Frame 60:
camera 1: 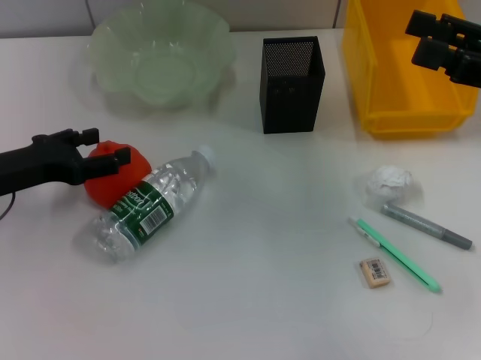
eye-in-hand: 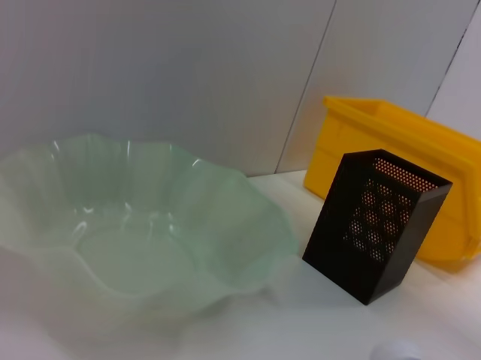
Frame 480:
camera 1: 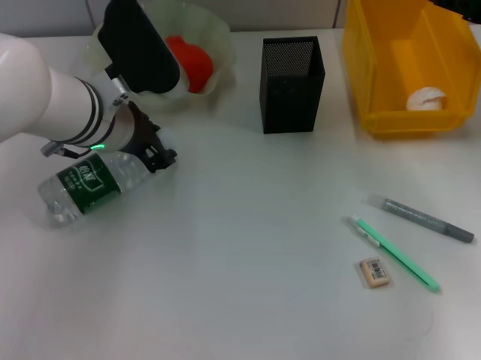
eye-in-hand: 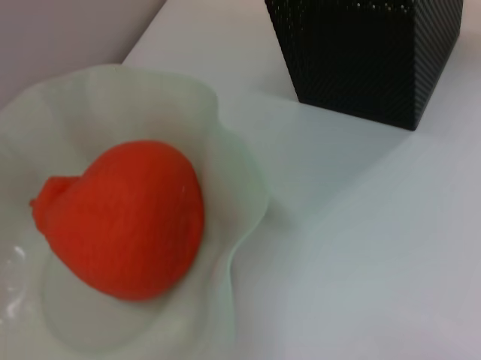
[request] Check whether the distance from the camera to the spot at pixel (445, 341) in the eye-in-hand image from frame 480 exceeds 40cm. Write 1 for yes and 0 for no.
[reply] 0
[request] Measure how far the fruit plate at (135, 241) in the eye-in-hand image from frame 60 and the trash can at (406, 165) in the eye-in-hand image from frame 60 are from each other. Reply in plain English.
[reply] A straight line from the fruit plate at (135, 241) in the eye-in-hand image from frame 60 to the trash can at (406, 165) in the eye-in-hand image from frame 60 would be 24.7cm long.
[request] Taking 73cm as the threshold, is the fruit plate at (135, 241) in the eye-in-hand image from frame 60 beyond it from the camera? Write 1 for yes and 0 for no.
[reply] 0
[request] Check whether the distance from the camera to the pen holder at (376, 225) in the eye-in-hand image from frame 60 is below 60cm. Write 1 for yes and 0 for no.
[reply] 1
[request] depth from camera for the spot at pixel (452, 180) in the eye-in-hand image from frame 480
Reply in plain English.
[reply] The photo places the spot at pixel (452, 180) in the eye-in-hand image from frame 480 at a depth of 23.1cm.
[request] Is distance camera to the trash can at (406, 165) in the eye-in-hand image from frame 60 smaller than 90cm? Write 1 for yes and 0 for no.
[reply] 1
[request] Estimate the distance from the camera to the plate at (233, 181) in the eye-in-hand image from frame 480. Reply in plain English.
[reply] The camera's distance to the plate at (233, 181) in the eye-in-hand image from frame 480 comes out to 22.9cm.
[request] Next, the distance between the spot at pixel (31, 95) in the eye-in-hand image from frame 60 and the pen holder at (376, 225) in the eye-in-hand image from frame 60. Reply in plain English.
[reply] A string stretched from the spot at pixel (31, 95) in the eye-in-hand image from frame 60 to the pen holder at (376, 225) in the eye-in-hand image from frame 60 would measure 28.3cm.
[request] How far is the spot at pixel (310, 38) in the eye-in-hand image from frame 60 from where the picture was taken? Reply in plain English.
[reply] The spot at pixel (310, 38) in the eye-in-hand image from frame 60 sits 51.8cm from the camera.
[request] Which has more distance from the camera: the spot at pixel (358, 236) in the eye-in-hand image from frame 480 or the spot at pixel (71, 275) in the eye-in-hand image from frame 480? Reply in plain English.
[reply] Of the spot at pixel (71, 275) in the eye-in-hand image from frame 480 and the spot at pixel (358, 236) in the eye-in-hand image from frame 480, the more distant from the viewpoint is the spot at pixel (71, 275) in the eye-in-hand image from frame 480.
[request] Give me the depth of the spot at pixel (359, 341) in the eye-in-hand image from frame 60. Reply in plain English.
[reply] The spot at pixel (359, 341) in the eye-in-hand image from frame 60 appears at a camera distance of 34.1cm.
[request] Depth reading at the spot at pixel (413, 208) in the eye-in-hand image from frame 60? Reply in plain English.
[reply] The spot at pixel (413, 208) in the eye-in-hand image from frame 60 has a depth from the camera of 34.6cm.
